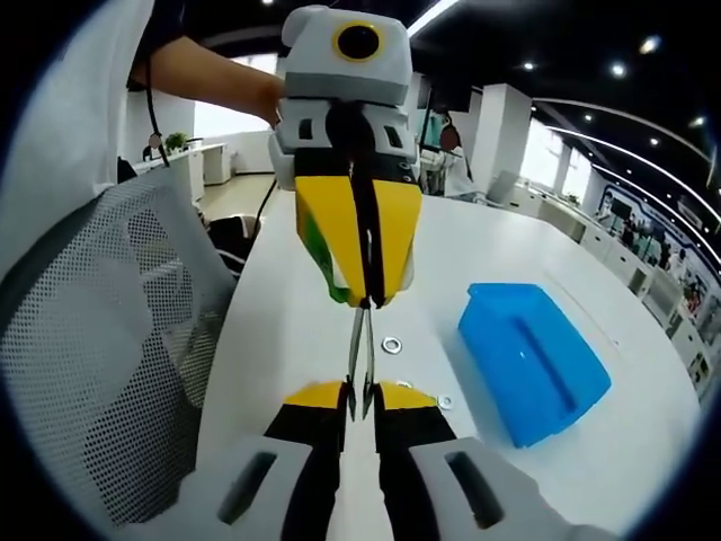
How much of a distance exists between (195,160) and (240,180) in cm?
117.0

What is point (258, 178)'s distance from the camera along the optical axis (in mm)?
3671

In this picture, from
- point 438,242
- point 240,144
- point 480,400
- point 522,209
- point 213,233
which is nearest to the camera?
point 480,400

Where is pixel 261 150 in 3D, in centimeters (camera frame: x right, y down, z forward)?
(-180.1, -223.7, 356.6)

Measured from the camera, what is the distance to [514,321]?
0.839ft

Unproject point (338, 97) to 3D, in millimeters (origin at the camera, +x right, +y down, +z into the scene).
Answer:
(-15, -109, 116)

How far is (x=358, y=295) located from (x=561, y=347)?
0.264m

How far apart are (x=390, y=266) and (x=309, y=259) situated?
0.253 metres

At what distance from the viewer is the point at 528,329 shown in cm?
24.3

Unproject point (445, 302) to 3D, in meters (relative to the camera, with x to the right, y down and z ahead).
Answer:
(0.102, 0.033, 0.281)

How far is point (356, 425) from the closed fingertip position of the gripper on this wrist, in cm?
5.0

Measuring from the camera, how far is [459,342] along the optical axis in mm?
227

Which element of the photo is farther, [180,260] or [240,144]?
[240,144]

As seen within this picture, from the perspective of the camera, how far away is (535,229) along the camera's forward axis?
704mm

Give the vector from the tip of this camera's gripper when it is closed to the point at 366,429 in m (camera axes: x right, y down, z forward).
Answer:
(-0.001, 0.048, 0.018)

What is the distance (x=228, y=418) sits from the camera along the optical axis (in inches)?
5.06

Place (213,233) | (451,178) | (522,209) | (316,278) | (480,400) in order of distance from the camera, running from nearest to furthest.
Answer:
(480,400)
(316,278)
(213,233)
(451,178)
(522,209)

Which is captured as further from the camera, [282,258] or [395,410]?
[282,258]

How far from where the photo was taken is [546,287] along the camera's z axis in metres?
0.351

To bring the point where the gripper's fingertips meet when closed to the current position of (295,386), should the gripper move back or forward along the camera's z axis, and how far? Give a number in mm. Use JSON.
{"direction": "forward", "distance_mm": 40}

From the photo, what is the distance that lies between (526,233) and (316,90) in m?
0.749

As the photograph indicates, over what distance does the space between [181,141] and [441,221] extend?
373.3 centimetres

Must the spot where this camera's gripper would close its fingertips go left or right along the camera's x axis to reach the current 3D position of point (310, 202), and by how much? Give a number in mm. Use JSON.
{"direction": "left", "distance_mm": 23}

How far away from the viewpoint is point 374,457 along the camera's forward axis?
12.6 cm

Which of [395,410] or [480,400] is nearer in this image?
[395,410]

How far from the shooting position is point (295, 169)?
0.284 ft

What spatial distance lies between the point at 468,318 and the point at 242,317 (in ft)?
0.749
